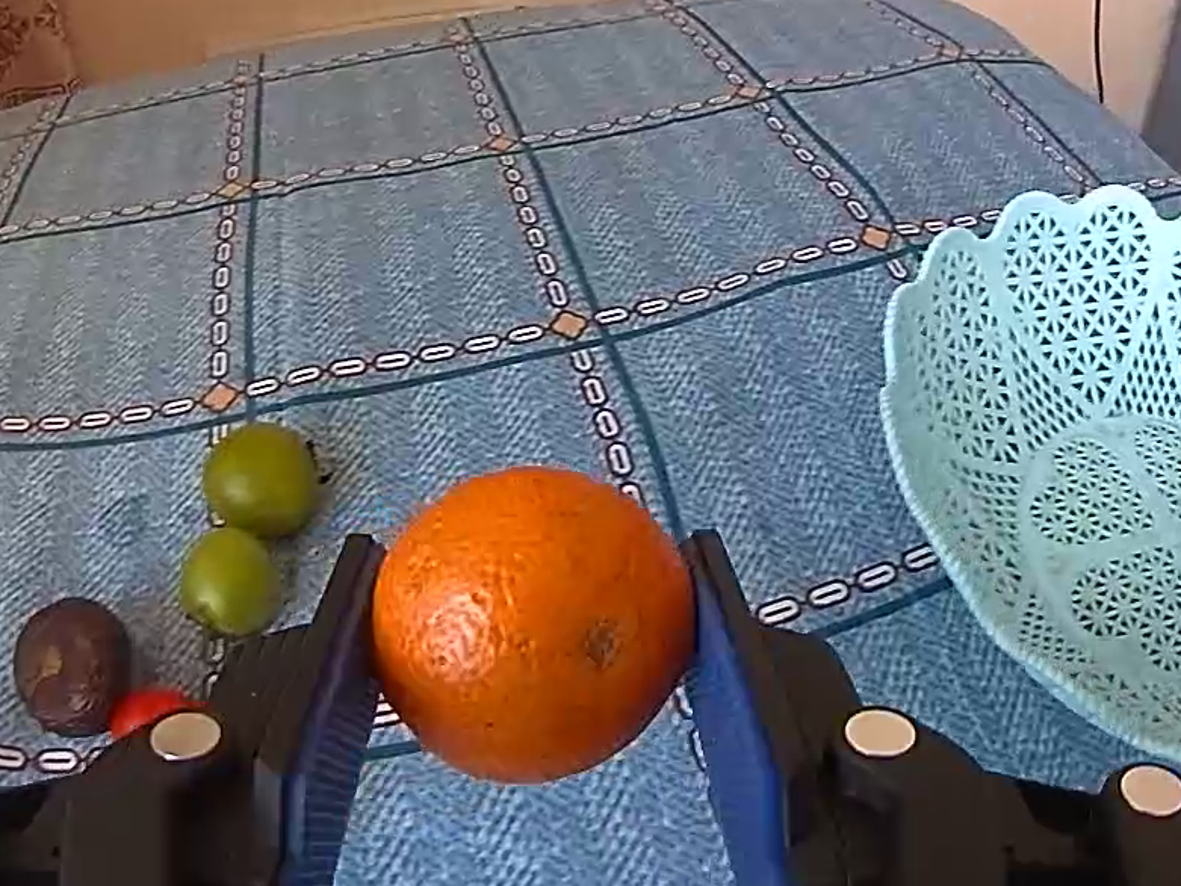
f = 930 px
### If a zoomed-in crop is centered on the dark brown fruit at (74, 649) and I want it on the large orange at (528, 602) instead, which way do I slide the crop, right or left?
Right.

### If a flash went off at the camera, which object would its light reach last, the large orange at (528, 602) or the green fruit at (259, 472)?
The green fruit.

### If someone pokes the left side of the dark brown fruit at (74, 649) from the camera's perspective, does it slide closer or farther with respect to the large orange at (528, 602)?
Closer.

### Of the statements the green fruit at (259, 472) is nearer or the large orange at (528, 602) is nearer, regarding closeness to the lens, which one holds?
The large orange is nearer.

